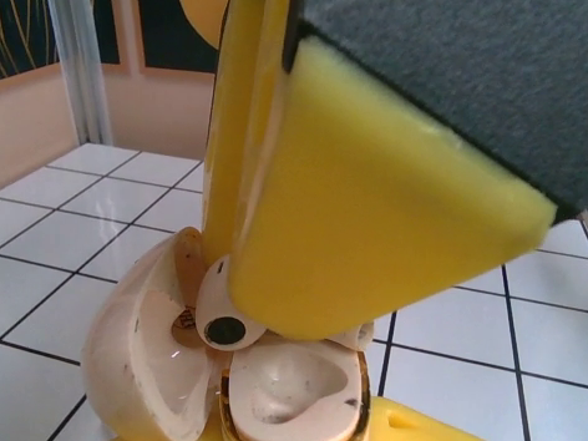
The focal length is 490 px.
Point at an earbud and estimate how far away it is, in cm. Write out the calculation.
Location: (224, 328)
Opposite edges: (203, 278), (241, 348)
Size in the image = √((241 − 203)² + (348 − 278)²) = 80 px
True size ≈ 1.3 cm
Depth = focal length × true size / size in the image = 490 × 1.3 / 80 = 8.0 cm
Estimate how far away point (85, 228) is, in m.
0.54
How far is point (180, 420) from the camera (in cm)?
6.6
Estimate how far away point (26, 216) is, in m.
0.56
